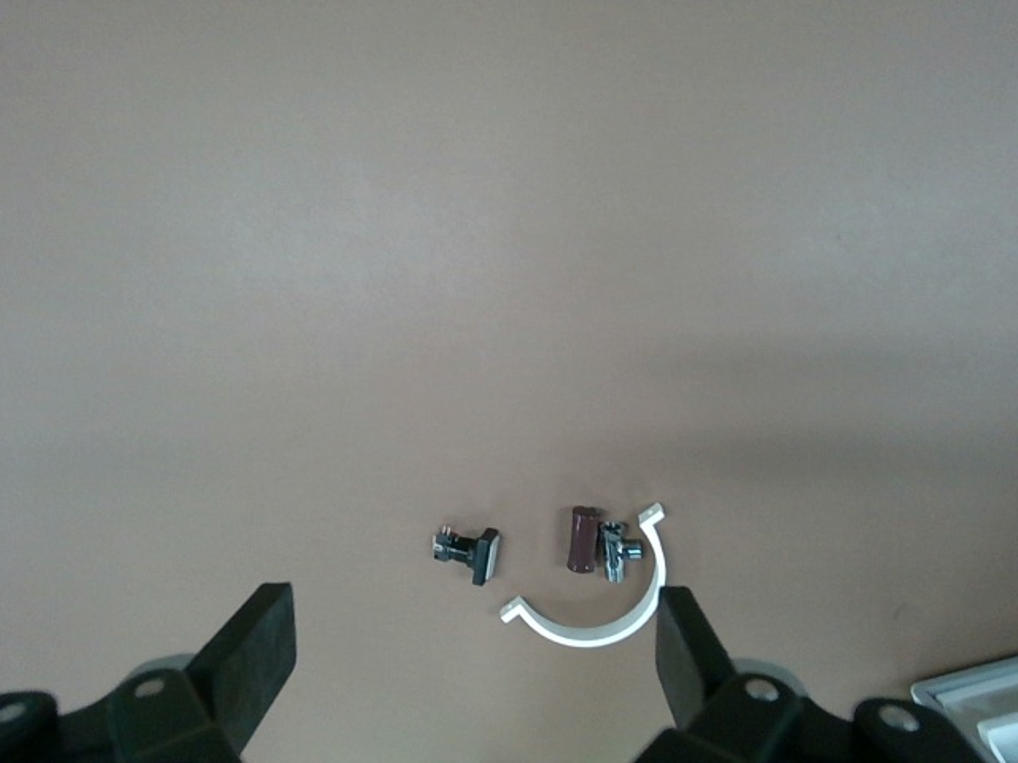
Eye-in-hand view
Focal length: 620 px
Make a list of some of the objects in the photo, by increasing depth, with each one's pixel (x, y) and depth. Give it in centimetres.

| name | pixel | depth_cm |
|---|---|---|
| dark brown cylinder | [584, 520] | 60.6 |
| silver metal fitting | [617, 550] | 61.3 |
| black metal connector | [479, 555] | 61.4 |
| white curved plastic part | [627, 625] | 62.5 |

